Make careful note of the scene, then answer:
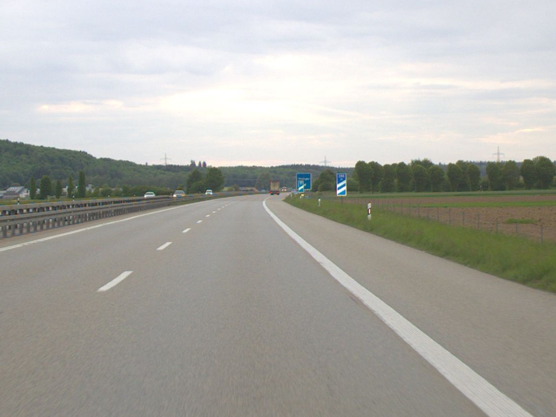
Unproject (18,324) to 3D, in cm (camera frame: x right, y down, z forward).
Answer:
(-289, 129, 1879)

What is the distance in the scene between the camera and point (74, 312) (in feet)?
67.4

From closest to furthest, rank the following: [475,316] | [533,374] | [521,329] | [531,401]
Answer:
1. [531,401]
2. [533,374]
3. [521,329]
4. [475,316]

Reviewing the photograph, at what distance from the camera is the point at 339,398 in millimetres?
12327

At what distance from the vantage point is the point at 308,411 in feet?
38.1

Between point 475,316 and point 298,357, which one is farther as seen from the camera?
point 475,316

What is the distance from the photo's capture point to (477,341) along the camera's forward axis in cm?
1711

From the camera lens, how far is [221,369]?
1423cm

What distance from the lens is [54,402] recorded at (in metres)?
12.1

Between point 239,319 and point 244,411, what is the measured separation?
8.10 meters

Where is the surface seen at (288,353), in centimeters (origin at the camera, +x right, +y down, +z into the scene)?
(10, 133, 1559)

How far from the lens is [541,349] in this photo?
16430 millimetres

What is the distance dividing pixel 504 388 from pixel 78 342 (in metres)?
5.10

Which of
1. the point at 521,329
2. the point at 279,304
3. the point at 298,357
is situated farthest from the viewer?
the point at 279,304

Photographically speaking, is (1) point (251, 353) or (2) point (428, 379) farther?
(1) point (251, 353)

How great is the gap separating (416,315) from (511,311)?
5.41 ft

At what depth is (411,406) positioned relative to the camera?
12.0 meters

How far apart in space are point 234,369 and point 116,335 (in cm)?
339

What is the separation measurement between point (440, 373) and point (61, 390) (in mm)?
3254

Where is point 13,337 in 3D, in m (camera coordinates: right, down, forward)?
(-2.70, 1.31, 17.18)

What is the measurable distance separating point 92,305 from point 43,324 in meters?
2.94

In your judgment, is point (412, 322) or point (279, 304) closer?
point (412, 322)

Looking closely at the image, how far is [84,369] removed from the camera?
46.5 feet
